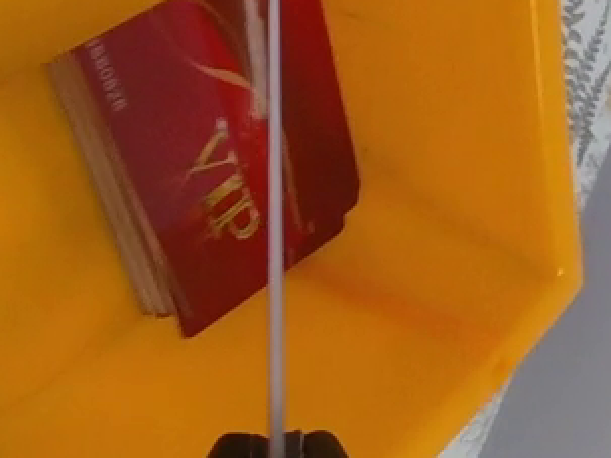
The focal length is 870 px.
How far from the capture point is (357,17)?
18.2cm

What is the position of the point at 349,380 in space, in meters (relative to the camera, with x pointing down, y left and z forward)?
(0.031, -0.009, 0.181)

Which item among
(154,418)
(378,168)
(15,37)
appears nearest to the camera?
(15,37)

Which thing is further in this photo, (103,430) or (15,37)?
(103,430)

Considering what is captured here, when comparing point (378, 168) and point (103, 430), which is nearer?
point (103, 430)

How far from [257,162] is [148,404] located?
0.056 metres

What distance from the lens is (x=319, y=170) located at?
0.204 meters

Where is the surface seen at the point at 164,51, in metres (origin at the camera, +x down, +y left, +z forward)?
(-0.034, 0.027, 0.161)

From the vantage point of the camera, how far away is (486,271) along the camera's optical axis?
19.6 cm

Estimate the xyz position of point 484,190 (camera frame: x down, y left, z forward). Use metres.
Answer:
(-0.009, -0.038, 0.189)

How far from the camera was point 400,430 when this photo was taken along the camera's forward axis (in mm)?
169

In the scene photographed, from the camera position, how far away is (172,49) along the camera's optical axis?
0.162m

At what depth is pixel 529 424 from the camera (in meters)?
0.436

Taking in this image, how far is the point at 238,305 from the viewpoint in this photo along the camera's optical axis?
20.0cm

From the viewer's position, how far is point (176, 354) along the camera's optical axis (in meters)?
0.194

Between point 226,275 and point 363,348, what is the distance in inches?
1.33

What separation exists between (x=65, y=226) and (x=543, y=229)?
101 mm

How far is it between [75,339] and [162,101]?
62 millimetres

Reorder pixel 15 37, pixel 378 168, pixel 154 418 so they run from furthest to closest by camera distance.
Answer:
pixel 378 168
pixel 154 418
pixel 15 37

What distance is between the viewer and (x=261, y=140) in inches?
7.29

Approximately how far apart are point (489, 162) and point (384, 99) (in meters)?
0.027

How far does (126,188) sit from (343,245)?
63mm
